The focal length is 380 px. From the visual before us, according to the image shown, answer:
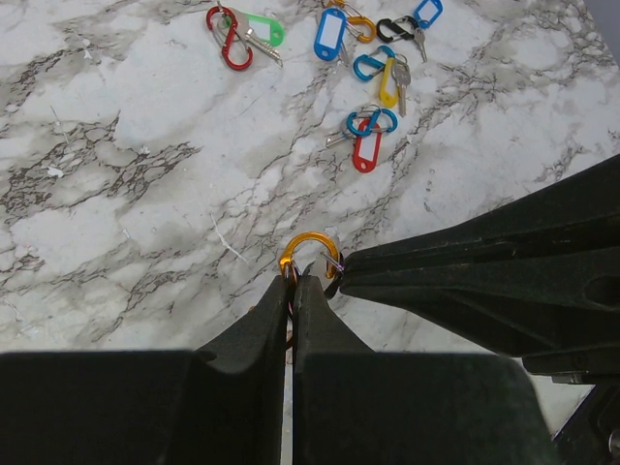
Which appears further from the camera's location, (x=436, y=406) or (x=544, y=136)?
(x=544, y=136)

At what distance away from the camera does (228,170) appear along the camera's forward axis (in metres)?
0.280

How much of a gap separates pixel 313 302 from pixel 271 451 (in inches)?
1.77

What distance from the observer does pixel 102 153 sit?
0.250 meters

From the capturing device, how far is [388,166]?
33.4 cm

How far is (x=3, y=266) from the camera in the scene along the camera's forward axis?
8.66 inches

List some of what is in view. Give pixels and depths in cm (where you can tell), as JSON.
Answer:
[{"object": "keyring", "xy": [311, 248]}, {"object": "keys", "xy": [364, 152], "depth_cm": 32.4}]

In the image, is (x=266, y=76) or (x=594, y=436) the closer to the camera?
(x=266, y=76)

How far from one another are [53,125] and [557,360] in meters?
0.302

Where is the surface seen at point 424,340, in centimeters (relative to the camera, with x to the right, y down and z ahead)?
(9.3, 8.6, 31.8)

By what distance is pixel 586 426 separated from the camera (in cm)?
36.5

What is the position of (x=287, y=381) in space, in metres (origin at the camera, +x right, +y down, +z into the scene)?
(-0.003, 0.016, 0.042)

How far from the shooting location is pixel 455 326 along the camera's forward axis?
0.149m

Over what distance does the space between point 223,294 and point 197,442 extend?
235 millimetres

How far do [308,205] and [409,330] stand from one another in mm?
132

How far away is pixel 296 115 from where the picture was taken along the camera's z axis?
0.309 m

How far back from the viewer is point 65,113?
0.246 m

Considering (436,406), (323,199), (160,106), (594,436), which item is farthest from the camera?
(594,436)
